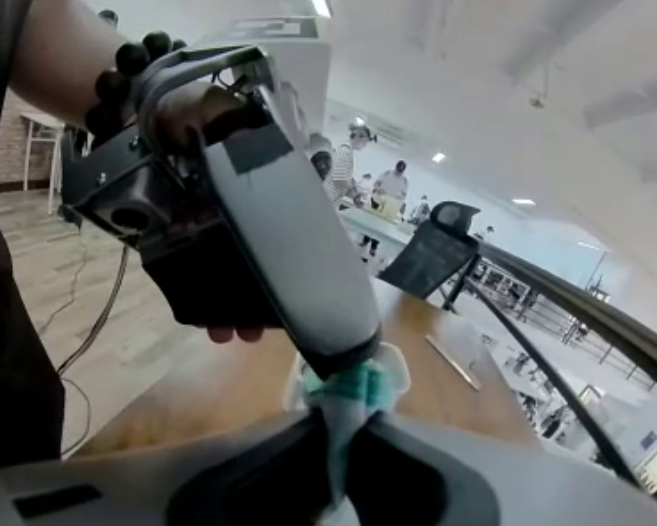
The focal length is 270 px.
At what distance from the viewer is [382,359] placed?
0.335m

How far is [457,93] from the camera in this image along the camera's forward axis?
339.8 centimetres

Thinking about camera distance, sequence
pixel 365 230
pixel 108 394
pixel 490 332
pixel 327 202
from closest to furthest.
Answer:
pixel 327 202
pixel 108 394
pixel 365 230
pixel 490 332

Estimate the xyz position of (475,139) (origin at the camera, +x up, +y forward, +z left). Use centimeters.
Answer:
(190.9, 359.3, -223.8)

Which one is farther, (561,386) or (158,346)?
(158,346)

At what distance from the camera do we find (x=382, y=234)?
205.9cm

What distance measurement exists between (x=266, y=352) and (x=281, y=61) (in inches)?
13.87

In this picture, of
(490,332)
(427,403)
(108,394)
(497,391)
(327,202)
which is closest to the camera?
(327,202)

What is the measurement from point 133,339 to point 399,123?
4231mm

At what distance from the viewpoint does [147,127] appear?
108 mm

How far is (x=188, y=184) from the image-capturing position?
0.424 ft

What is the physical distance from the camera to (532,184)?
3554 mm

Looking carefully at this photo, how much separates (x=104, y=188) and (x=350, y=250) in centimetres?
12.7

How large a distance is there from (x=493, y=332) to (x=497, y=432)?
461.3cm

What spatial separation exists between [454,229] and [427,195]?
3542 mm

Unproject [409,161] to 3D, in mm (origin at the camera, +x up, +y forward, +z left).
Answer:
(1763, 4352, -1387)

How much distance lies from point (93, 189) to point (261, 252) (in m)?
0.104

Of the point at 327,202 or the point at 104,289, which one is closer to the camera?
the point at 327,202

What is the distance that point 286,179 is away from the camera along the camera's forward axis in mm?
95

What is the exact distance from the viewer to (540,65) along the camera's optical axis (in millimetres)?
2413

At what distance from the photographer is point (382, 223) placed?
2551 mm

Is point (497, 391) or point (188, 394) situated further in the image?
point (497, 391)

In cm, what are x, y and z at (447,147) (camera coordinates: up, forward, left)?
(182.7, 379.3, -183.6)
